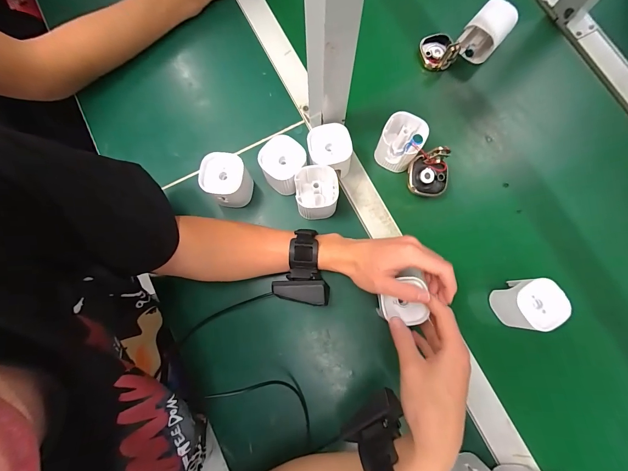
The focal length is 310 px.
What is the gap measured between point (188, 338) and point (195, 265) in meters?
0.112

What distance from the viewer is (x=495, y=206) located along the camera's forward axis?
45.9cm

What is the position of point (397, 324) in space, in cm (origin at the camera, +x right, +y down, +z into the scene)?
(8.7, 9.2, 32.4)

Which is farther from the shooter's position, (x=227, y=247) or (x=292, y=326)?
(x=292, y=326)

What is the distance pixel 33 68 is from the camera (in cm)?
43.5

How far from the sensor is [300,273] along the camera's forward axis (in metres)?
0.390

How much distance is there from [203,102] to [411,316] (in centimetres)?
45.3

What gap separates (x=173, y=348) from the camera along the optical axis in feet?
1.397

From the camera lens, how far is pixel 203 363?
412 mm

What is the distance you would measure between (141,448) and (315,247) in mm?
249

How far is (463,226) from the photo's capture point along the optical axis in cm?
47.5

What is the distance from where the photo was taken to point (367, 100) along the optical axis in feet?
1.607

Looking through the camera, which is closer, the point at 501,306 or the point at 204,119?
the point at 501,306

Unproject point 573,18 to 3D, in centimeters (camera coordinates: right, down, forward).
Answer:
(41.2, -34.3, 49.3)

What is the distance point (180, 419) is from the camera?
0.283 metres

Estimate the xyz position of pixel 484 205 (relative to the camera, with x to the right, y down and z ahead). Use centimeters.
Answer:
(25.3, -4.4, 46.3)

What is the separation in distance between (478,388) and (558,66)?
0.519 metres

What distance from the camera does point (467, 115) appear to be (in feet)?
1.575

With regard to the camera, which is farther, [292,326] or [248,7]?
[248,7]

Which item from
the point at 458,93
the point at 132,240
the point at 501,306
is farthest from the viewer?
the point at 458,93

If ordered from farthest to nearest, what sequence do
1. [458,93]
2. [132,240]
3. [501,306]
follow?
[458,93] → [501,306] → [132,240]

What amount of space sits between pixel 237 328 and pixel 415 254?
0.819 feet

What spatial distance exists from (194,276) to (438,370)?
293 millimetres
